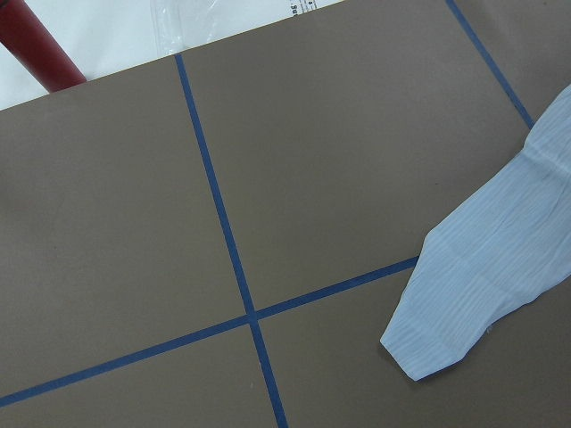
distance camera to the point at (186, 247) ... 50.1 cm
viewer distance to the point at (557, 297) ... 44.6 cm
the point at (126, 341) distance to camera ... 46.7 cm
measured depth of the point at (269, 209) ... 51.0 cm
